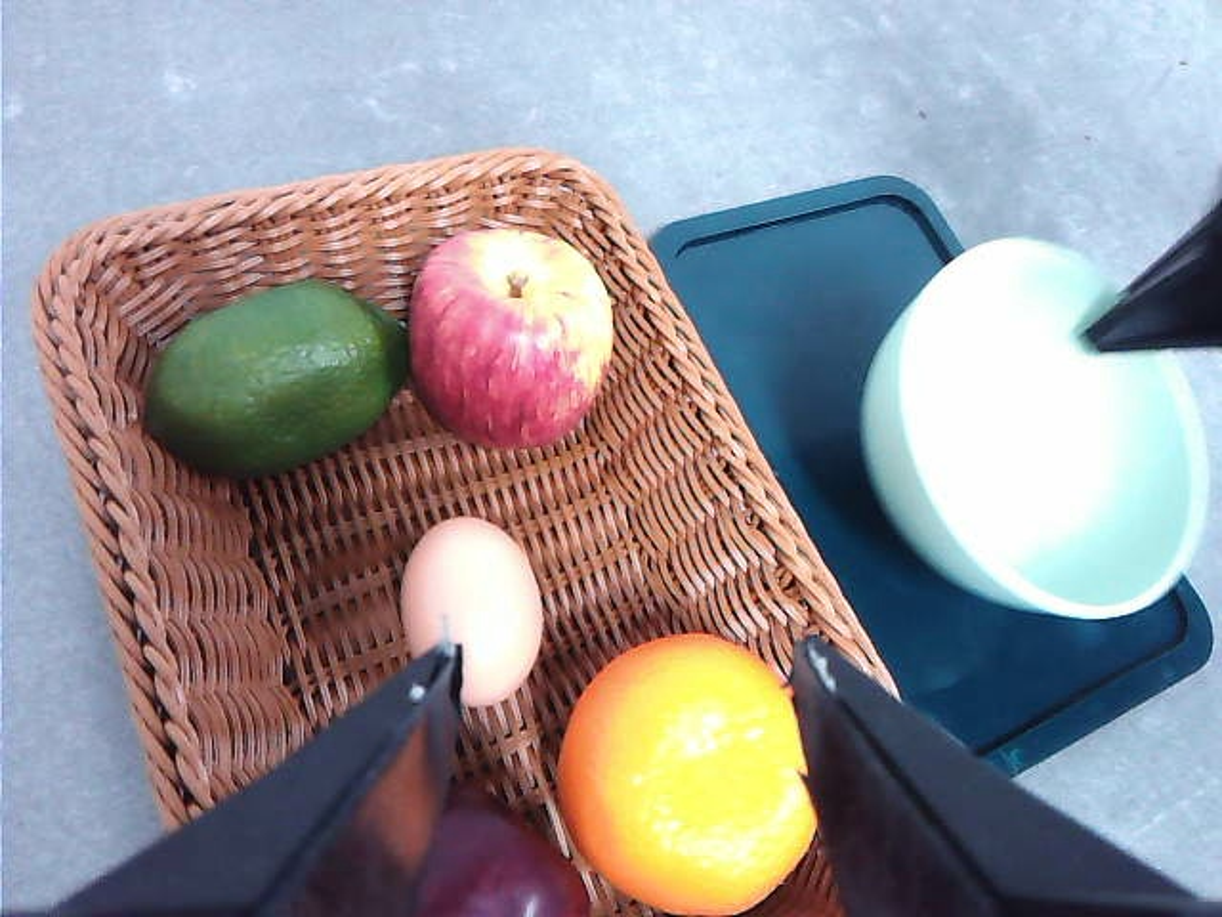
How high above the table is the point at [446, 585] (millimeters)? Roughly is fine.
51 millimetres
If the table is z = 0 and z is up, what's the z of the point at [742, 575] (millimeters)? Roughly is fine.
44 millimetres
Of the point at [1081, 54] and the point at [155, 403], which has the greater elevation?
the point at [155, 403]
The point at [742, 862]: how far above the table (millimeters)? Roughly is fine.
67 millimetres
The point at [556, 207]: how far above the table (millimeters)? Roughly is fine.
52 millimetres
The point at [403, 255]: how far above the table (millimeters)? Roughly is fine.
39 millimetres
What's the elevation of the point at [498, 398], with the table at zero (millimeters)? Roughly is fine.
63 millimetres
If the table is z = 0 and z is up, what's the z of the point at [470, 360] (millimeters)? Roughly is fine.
72 millimetres
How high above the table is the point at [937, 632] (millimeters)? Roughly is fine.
0 millimetres
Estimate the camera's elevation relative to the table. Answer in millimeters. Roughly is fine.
313 millimetres
